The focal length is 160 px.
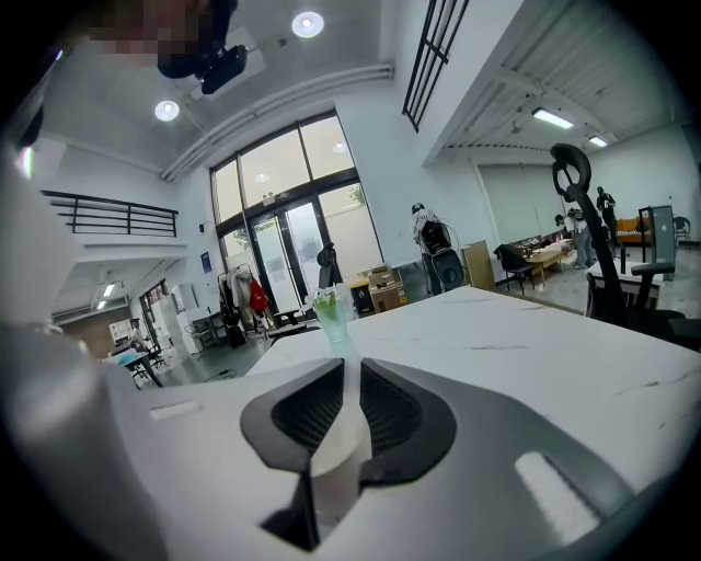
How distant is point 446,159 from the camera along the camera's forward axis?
2.445m

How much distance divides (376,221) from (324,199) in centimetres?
115.9

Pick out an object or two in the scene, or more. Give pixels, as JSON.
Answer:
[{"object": "cream straw", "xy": [334, 449]}]

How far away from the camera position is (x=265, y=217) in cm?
315.7

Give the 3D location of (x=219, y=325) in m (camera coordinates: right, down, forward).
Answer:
(-2.995, 1.058, 3.065)

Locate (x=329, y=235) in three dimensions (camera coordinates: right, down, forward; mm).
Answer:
(-459, -860, 3147)

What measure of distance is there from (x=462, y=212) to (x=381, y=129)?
7.130ft

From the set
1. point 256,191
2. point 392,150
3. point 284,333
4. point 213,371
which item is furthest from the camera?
point 256,191

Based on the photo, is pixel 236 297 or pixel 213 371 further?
pixel 236 297

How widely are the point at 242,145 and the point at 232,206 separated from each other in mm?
1574

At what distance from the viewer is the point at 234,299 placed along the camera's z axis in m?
2.752

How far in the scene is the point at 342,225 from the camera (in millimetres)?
3109

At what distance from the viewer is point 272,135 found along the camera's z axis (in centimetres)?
290.7

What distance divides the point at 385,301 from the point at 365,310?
2.615ft

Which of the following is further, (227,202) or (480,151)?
(227,202)

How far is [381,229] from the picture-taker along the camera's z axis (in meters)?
2.792

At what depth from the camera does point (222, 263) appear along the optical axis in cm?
328.1

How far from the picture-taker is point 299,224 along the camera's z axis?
3.158 m
